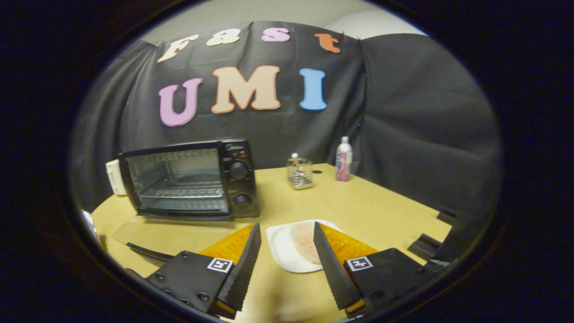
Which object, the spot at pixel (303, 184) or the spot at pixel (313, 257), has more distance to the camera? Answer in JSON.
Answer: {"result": "spot at pixel (303, 184)"}
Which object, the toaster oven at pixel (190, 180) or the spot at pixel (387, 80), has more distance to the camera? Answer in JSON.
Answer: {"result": "spot at pixel (387, 80)"}
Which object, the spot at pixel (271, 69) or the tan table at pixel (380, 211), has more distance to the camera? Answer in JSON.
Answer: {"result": "spot at pixel (271, 69)"}
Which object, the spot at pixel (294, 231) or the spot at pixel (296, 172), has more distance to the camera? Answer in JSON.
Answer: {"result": "spot at pixel (296, 172)"}
